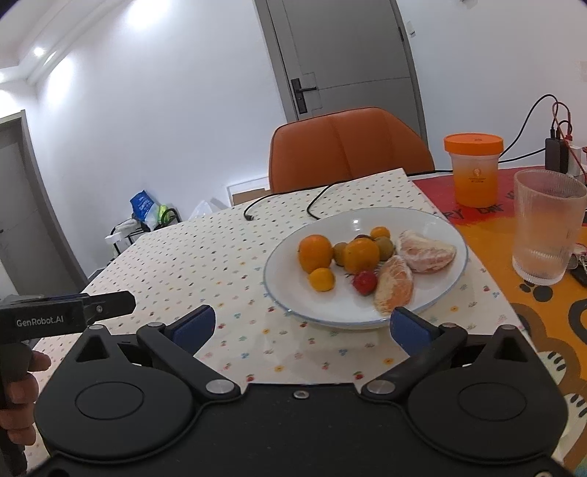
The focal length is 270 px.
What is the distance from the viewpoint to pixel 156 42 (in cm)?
138.8

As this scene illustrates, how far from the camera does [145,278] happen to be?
433mm

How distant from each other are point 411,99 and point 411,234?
1.644m

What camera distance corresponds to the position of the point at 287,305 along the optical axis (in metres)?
0.230

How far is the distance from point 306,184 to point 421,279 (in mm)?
490

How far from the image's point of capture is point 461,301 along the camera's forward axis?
0.222 meters

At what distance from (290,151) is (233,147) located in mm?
1235

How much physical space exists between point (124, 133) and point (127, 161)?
9.45 inches

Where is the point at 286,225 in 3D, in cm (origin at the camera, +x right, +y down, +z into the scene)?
(-2.7, -3.2, 47.7)

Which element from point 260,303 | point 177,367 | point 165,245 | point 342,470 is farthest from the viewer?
point 165,245

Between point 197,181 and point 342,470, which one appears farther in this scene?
point 197,181

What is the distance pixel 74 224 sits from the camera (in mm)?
2139

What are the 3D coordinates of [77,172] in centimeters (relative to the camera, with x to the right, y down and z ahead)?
(-211.5, -67.1, 187.5)

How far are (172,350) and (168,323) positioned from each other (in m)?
0.277

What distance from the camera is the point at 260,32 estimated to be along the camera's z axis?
138.0 cm

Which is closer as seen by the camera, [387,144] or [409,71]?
[387,144]

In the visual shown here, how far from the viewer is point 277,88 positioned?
1.570 m

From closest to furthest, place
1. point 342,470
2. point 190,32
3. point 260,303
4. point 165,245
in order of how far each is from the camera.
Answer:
point 342,470, point 260,303, point 165,245, point 190,32

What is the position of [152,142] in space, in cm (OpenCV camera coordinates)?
(-114.2, -76.7, 176.8)

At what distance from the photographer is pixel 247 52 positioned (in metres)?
1.452

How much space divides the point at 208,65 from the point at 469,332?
6.520 ft

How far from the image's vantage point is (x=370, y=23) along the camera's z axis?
1.299 metres
